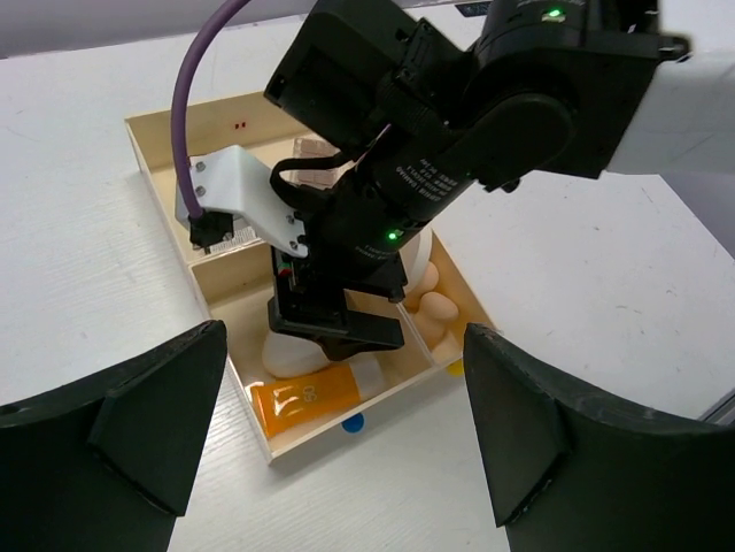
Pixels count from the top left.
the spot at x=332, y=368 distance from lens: 40.5 cm
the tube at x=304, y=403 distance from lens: 39.1 cm
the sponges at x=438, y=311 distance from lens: 43.1 cm
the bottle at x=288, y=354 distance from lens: 40.4 cm
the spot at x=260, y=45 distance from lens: 60.3 cm
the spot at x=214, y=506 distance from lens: 35.5 cm
